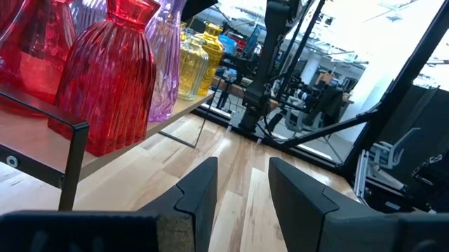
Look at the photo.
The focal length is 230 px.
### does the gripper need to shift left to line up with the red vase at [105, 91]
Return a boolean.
true

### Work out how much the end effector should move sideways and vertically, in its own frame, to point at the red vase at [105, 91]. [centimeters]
left by 9.2; up by 2.6

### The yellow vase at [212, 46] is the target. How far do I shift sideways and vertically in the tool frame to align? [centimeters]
left by 3.4; up by 5.4

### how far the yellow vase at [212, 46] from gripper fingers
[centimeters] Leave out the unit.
32.4

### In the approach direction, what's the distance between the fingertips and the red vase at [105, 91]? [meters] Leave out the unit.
0.056

